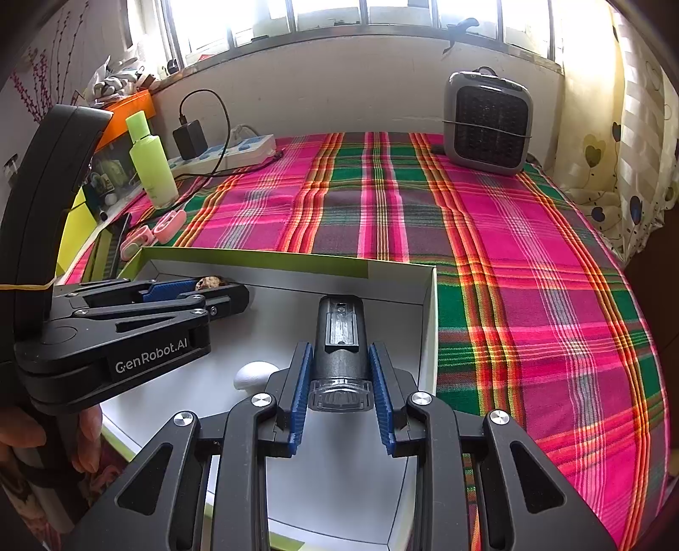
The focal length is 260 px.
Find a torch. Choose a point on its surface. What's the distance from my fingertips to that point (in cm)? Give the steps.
Where the fingertips would meet: at (339, 356), depth ≈ 12.9 cm
Torch: at (340, 352), depth ≈ 11.0 cm
Forward = object depth - fingertip depth = 11.0 - 12.9 = -1.9 cm
Right of the fingertips ≈ 0.0 cm
Down from the fingertips ≈ -0.7 cm
Distance = √(forward² + right² + down²) = √((-1.9)² + 0.0² + (-0.7)²) = 2.0 cm
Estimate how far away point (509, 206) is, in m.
0.23
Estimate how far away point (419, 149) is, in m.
0.34
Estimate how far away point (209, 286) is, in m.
0.16
